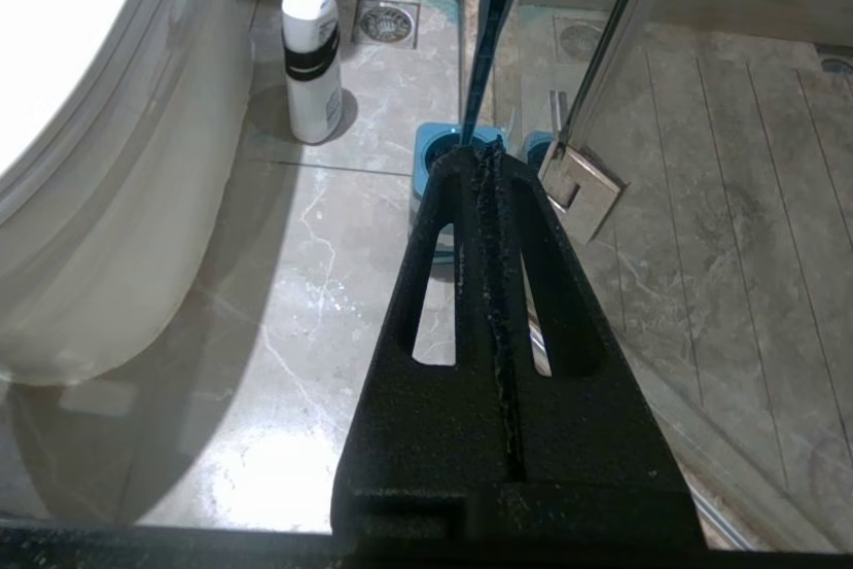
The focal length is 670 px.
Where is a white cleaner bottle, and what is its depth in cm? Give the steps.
Pixel: (311, 64)
Edges: (283, 49), (341, 44)
Span in the image = √((341 - 283)² + (49 - 44)²) = 58 px
Physical span ≈ 7.3 cm
Distance from the camera = focal length × physical span / span in the image = 670 × 7.3 / 58 = 84.3 cm
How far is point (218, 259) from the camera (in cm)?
81.4
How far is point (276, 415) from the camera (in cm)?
73.6
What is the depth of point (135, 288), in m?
0.670
